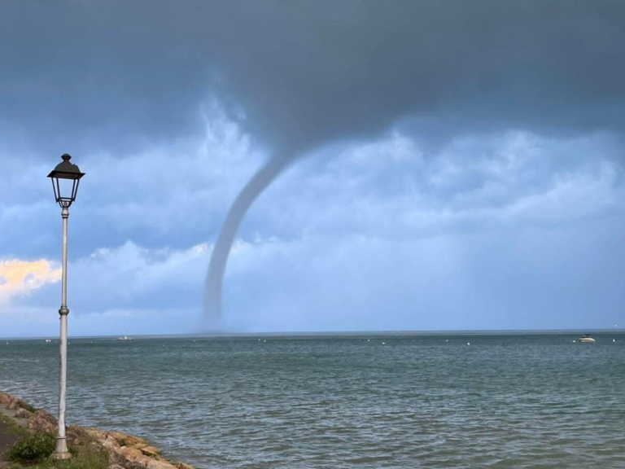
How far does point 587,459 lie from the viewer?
2155cm

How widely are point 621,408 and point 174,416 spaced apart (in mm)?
23788

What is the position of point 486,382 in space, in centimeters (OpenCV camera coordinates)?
(1401, 1195, 5428)

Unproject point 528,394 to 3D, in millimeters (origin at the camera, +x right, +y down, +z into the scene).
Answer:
(14050, 10432, 43867)

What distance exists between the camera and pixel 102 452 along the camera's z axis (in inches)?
640

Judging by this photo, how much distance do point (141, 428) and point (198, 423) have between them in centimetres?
263

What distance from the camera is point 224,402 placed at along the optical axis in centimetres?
3860

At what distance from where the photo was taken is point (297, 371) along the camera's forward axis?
69.4 m

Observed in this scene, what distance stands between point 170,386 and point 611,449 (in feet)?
115

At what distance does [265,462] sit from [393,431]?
793 cm

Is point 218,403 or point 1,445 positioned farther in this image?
point 218,403

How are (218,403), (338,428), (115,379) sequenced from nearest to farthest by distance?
1. (338,428)
2. (218,403)
3. (115,379)

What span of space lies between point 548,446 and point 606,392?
84.3 feet

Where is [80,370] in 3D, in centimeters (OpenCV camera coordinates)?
(-2597, 1522, 7353)

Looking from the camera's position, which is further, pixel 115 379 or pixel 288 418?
pixel 115 379

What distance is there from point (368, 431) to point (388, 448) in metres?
3.87

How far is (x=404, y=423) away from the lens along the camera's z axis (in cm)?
2951

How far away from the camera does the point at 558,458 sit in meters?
21.8

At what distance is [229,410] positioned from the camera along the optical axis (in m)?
34.5

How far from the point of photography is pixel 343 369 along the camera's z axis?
7269cm

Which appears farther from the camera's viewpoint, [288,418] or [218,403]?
[218,403]

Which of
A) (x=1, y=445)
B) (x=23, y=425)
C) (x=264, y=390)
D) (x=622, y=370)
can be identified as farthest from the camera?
(x=622, y=370)

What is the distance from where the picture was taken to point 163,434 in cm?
2704
